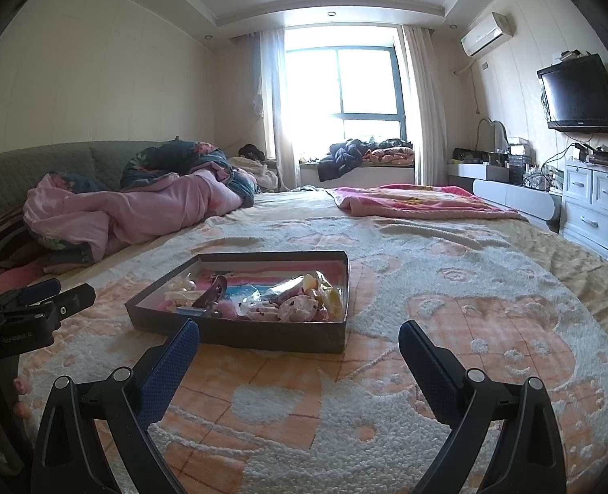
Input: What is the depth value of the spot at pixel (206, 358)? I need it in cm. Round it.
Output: About 24 cm.
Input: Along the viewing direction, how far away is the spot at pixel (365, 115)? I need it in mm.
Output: About 3114 mm.
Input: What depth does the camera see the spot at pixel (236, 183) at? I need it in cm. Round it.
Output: About 133 cm.
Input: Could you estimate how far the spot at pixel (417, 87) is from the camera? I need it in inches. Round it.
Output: About 88 in.
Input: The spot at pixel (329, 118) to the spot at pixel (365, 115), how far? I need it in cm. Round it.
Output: About 52 cm.
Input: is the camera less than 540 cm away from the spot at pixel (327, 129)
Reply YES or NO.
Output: YES.
